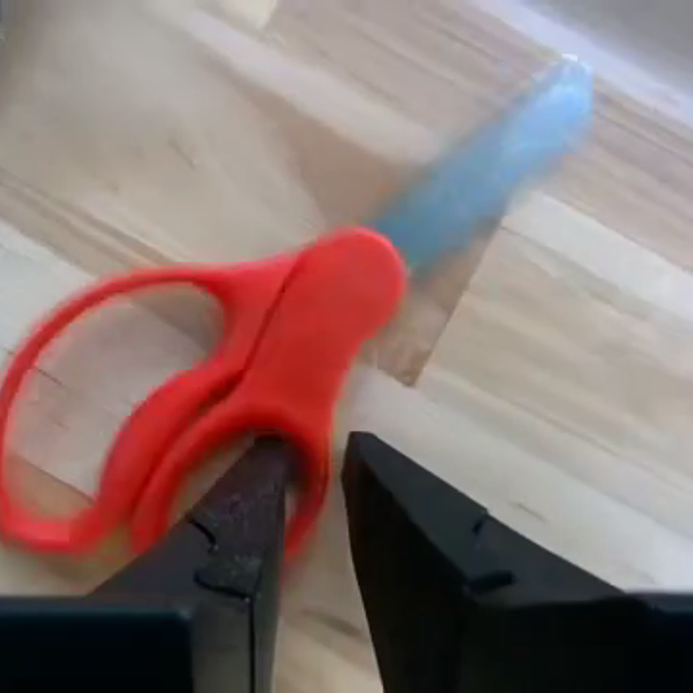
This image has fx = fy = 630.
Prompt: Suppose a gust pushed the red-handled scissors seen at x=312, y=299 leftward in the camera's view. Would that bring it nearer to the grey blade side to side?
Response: no

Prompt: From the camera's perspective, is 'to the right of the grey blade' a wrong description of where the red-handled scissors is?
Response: yes

